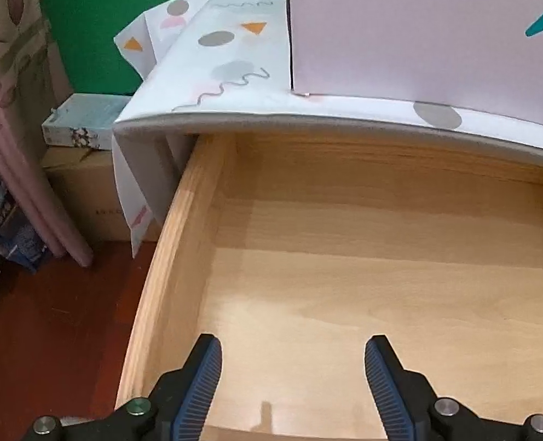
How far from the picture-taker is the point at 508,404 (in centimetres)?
19.3

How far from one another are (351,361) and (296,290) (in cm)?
7.4

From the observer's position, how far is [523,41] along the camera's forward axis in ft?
0.45

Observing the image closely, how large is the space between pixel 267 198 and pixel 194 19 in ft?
0.69

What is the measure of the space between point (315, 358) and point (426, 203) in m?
0.19

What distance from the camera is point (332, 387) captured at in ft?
0.73

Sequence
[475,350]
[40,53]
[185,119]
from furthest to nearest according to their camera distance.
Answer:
[40,53]
[475,350]
[185,119]

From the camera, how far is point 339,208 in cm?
32.1

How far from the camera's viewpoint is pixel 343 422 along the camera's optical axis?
206mm

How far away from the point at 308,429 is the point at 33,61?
66.9cm

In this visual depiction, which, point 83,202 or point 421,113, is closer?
point 421,113

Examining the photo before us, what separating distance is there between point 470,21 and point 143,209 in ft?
1.07

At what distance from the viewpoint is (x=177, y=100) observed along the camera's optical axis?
207 mm

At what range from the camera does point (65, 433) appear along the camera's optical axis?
0.206 feet

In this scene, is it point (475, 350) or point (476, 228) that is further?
point (476, 228)

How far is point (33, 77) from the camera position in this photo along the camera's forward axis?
1.493 feet

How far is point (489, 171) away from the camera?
0.33 m

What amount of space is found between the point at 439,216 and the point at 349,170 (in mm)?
106

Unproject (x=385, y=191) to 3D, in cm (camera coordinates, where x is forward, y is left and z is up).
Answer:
(33.0, -11.6, 3.1)

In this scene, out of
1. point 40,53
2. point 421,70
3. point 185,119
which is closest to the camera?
point 421,70

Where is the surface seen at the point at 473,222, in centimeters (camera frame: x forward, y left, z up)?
(29.9, -20.5, 0.1)

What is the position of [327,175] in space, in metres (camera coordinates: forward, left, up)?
(0.348, -0.058, 0.047)

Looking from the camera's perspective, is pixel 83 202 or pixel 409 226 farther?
pixel 83 202
